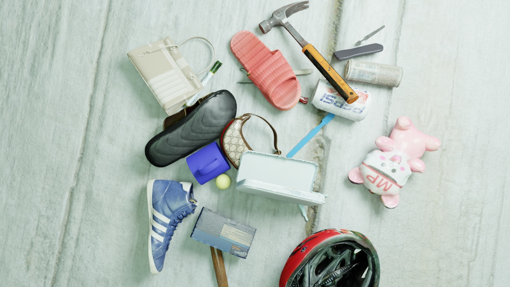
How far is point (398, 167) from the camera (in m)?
0.867
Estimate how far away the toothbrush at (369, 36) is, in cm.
86.7
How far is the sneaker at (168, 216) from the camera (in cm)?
91.6
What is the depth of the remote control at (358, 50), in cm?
93.8
